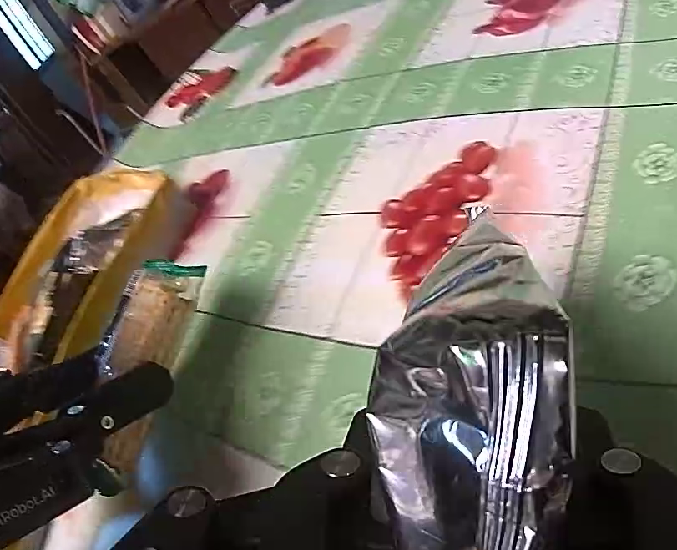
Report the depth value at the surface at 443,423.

The surface at 443,423 sits about 0.074m away.

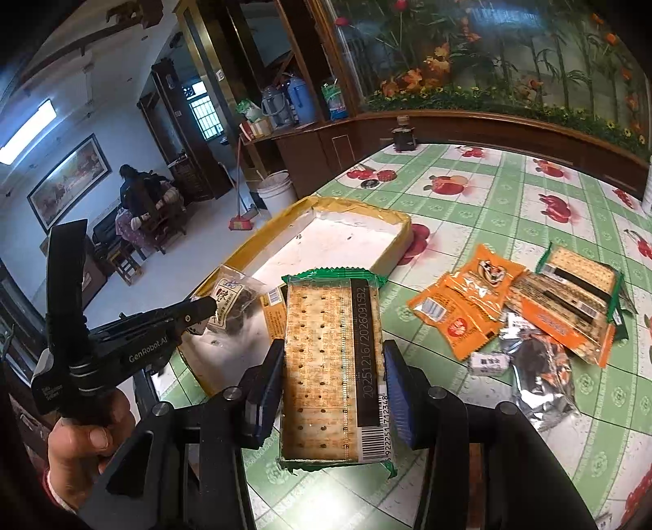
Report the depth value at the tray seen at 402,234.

The tray seen at 402,234 sits about 0.274m away.

